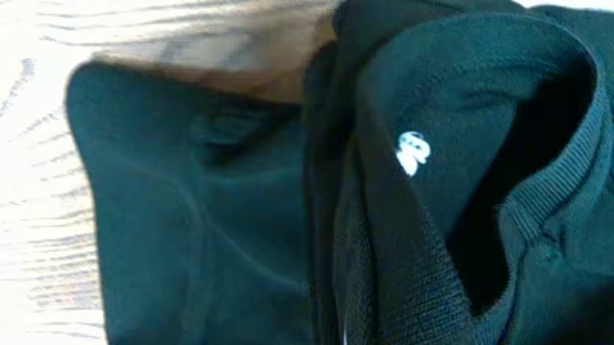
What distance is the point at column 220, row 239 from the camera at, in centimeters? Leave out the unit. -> 22.6
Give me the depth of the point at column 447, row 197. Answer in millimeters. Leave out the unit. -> 186
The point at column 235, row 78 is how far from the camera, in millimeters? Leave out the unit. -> 210
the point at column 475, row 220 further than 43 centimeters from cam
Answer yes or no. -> No.
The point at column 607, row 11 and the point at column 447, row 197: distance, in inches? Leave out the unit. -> 3.6
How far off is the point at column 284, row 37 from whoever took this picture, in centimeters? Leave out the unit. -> 20.2
